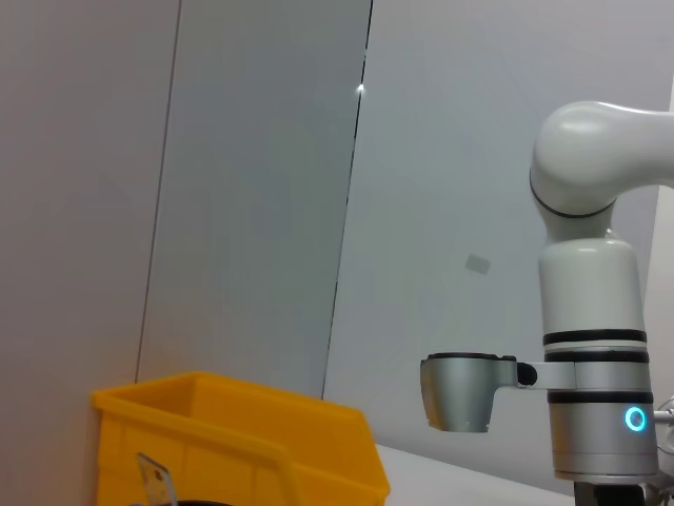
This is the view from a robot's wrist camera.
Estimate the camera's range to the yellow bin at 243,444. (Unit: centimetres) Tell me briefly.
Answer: The yellow bin at 243,444 is at a depth of 46.4 cm.
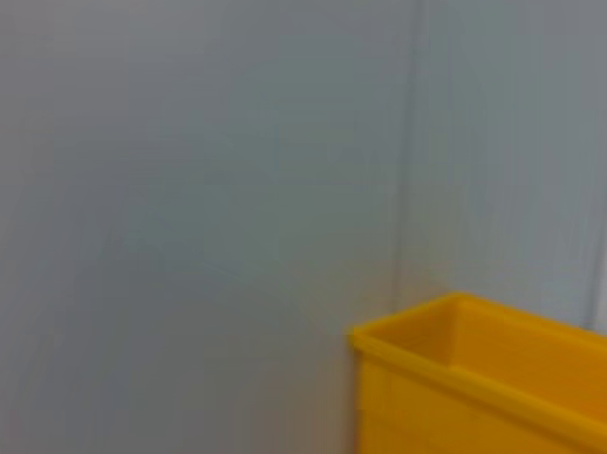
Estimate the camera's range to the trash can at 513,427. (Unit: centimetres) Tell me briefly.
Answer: The trash can at 513,427 is at a depth of 41.8 cm.
